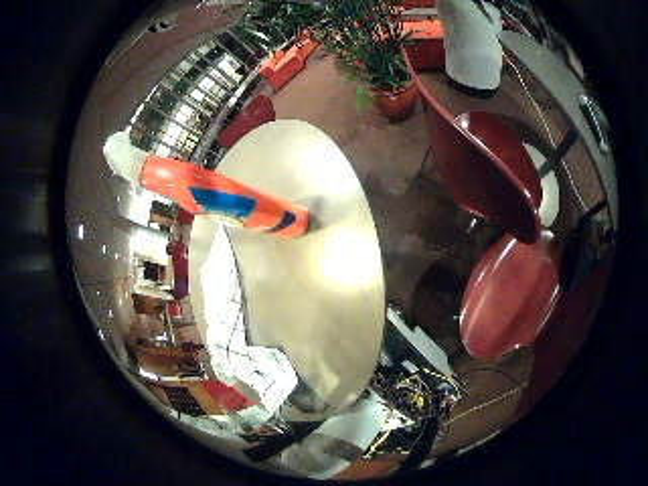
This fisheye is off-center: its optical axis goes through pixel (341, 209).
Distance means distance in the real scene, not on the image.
Question: How distant is the point at x=442, y=262 from the point at x=440, y=288? Reply in plain English.
Answer: Between the point at x=440, y=288 and the point at x=442, y=262, the distance is 15.6 cm.

Question: What's the z-distance of the point at x=440, y=288 from the camera? Reply in plain English.
Answer: The z-distance from the camera to the point at x=440, y=288 is 71.6 cm.

Question: the depth at the point at x=476, y=209? Reply in plain English.
Answer: The range from the camera to the point at x=476, y=209 is 26.1 cm.

Question: What is the true 3D distance from the point at x=472, y=116 to the point at x=476, y=209? Reply in plain English.
Answer: A string stretched from the point at x=472, y=116 to the point at x=476, y=209 would measure 56.0 cm.

Question: What distance is the point at x=221, y=100 from the camera at? Reply in plain English.
Answer: The picture puts the point at x=221, y=100 at a depth of 328.4 cm.

Question: What distance is the point at x=442, y=262 from the camera at? Reply in plain English.
Answer: The point at x=442, y=262 has a depth from the camera of 76.2 cm.

